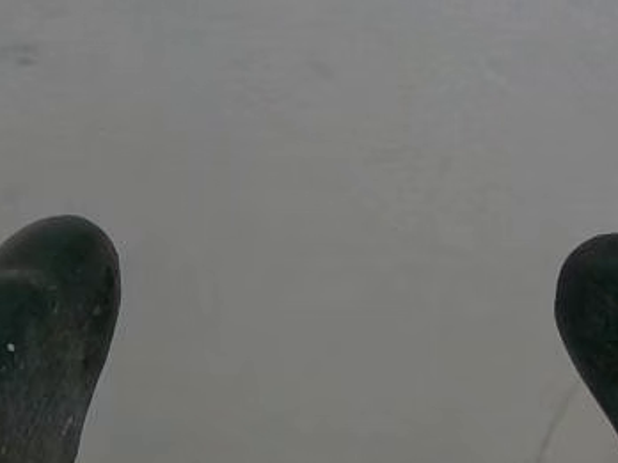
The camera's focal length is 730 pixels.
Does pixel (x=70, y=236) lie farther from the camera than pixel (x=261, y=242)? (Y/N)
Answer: N
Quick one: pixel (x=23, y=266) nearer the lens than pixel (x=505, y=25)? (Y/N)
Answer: Y
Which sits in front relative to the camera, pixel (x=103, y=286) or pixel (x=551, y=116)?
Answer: Pixel (x=103, y=286)
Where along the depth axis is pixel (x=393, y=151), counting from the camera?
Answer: 511 mm
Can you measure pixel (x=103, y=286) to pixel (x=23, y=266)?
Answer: 14 mm
